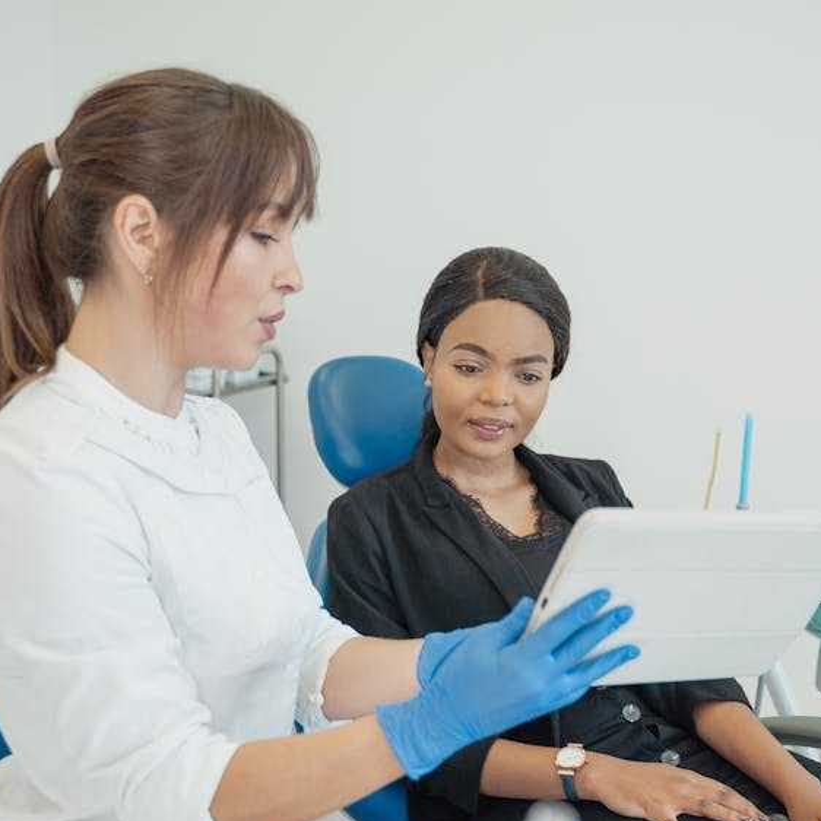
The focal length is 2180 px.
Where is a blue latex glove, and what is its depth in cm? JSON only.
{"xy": [503, 681], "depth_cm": 166.4}
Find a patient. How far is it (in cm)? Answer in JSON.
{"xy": [506, 554], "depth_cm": 220.6}
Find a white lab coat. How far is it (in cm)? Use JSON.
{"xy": [117, 745], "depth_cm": 157.5}
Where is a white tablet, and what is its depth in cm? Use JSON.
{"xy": [700, 583], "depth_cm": 182.3}
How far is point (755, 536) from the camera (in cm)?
179.6
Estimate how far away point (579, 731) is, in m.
2.146
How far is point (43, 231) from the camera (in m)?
1.756
